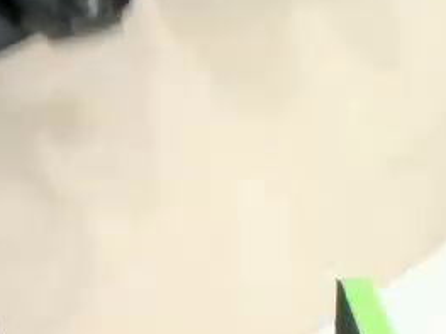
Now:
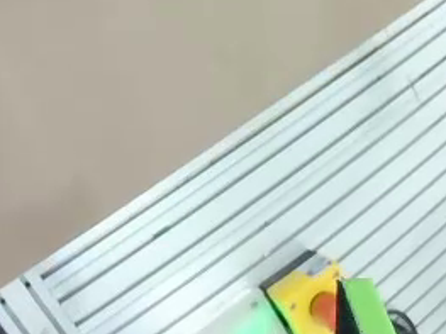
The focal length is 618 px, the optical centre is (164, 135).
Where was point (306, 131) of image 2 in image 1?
hidden
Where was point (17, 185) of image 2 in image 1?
out of view
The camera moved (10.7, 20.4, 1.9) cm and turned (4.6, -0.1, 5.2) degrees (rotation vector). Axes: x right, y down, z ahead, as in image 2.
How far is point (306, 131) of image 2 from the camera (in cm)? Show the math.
In image 1: hidden, so can't triangulate
Depth by eye: about 66.5 cm
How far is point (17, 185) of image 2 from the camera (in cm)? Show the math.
In image 1: out of view, so can't triangulate
Depth by eye: about 44.4 cm
